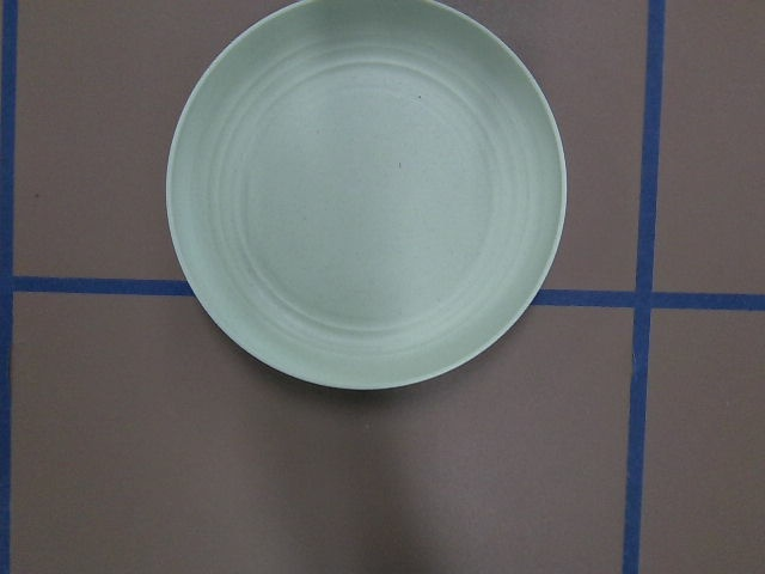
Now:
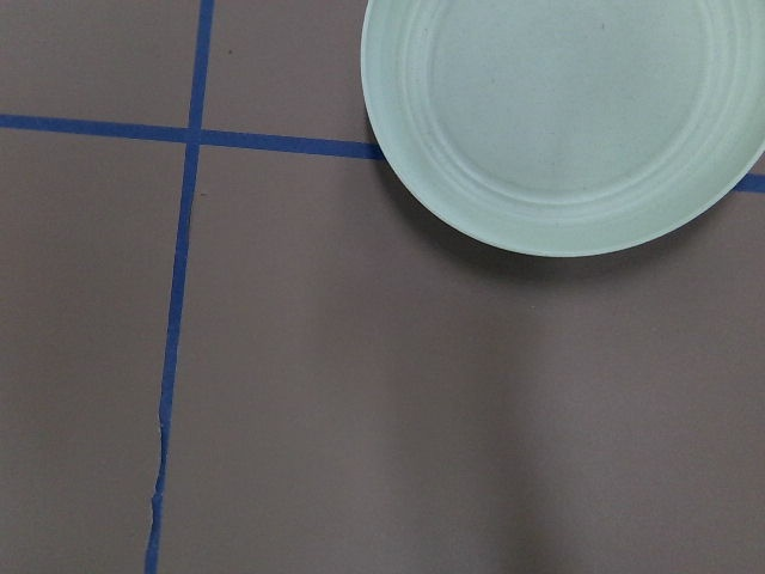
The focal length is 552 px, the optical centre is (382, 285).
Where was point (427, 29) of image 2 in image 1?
[236, 172]
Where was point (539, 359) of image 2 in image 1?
[379, 476]
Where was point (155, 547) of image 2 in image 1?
out of view
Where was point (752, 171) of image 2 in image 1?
[544, 287]
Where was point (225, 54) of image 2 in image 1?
[32, 197]
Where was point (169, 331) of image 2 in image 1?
out of view
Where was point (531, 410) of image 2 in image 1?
[376, 526]
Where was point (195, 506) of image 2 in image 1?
out of view
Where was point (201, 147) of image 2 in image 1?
[15, 294]
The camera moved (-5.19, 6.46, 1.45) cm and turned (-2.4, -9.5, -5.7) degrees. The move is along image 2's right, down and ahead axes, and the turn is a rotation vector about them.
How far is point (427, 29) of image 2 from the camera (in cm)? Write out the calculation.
Match in image 1: (236, 172)
Lens distortion: small
With the camera's turn undone = (236, 172) rotated by (2.4, 9.5, 5.7) degrees = (342, 142)
Shift in y = 142 - 29 = 113 px
Pixels from centre = 142 - 285 = -143 px
Depth = (focal length * move down - pixels from centre * move ahead) / shift = (552 * 6.46 - (-143) * 1.45) / 113 = (3565.92 - (-207.35)) / 113 = 3773.27 / 113 = 33.4 cm
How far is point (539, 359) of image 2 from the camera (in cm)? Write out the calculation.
Match in image 1: (379, 476)
Lens distortion: small
With the camera's turn undone = (379, 476) rotated by (2.4, 9.5, 5.7) degrees = (453, 456)
Shift in y = 456 - 359 = 97 px
Pixels from centre = 456 - 285 = 171 px
Depth = (focal length * move down - pixels from centre * move ahead) / shift = (552 * 6.46 - 171 * 1.45) / 97 = (3565.92 - 247.95) / 97 = 3317.97 / 97 = 34.2 cm
